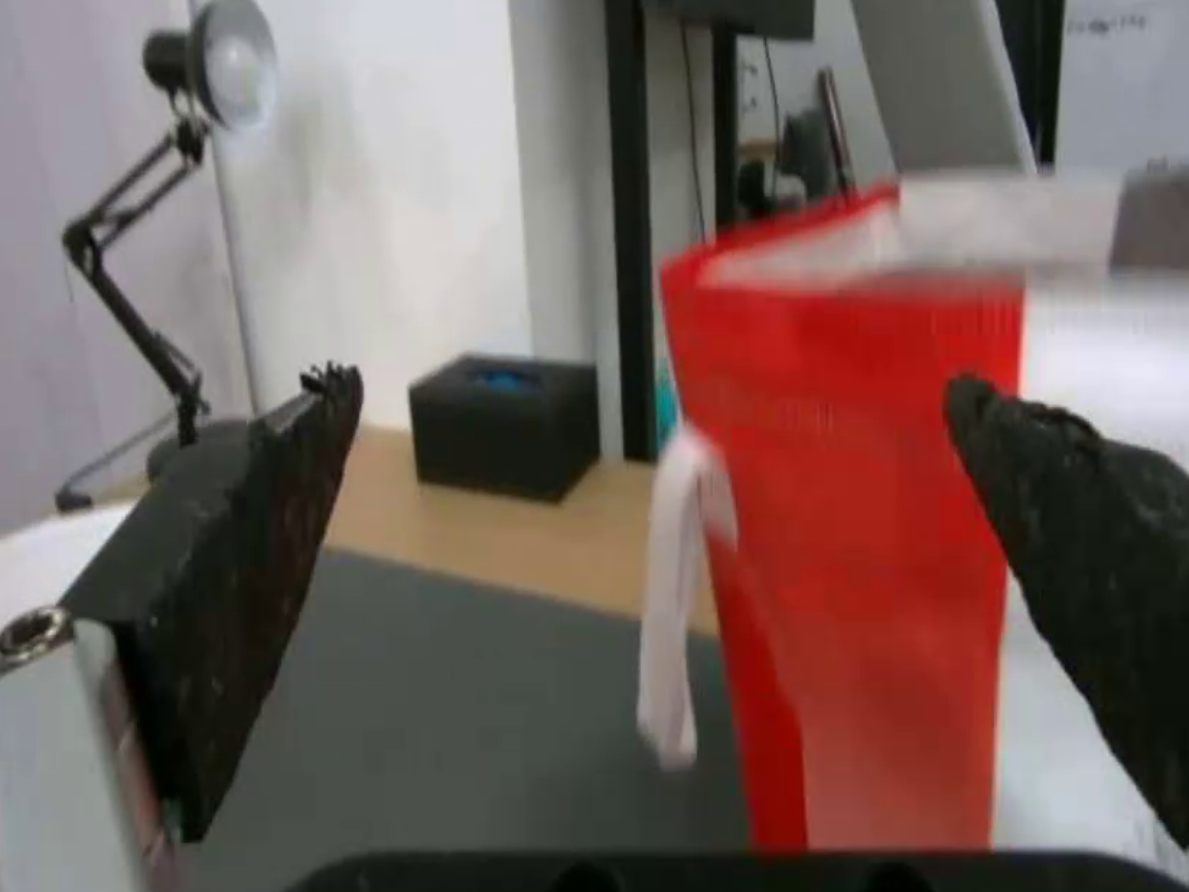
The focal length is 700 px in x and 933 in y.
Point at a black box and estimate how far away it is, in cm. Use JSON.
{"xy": [499, 423], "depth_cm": 80.0}
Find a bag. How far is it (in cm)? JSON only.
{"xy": [908, 715], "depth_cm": 16.3}
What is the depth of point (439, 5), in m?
0.858
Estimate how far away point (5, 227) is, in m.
1.133
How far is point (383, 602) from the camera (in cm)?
66.3
